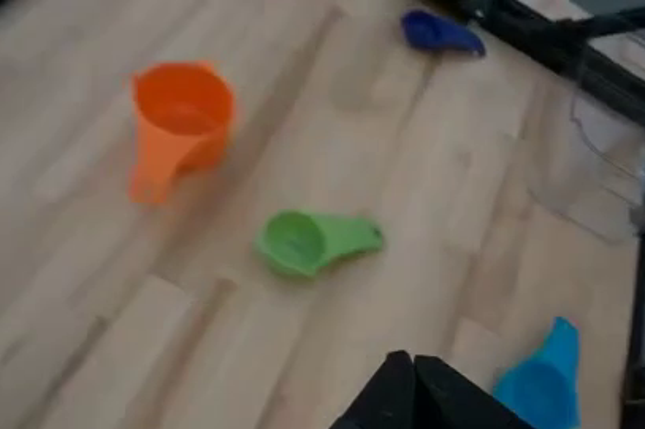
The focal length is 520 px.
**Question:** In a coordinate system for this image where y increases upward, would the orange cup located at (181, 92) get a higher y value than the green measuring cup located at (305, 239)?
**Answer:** Yes

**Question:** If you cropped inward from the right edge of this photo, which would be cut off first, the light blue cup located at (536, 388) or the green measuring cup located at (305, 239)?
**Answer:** The light blue cup

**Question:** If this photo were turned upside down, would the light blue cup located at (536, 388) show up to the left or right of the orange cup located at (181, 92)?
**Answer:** Left

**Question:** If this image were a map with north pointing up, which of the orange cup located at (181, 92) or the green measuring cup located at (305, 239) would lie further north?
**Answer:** The orange cup

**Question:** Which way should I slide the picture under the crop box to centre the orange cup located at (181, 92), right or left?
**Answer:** Right

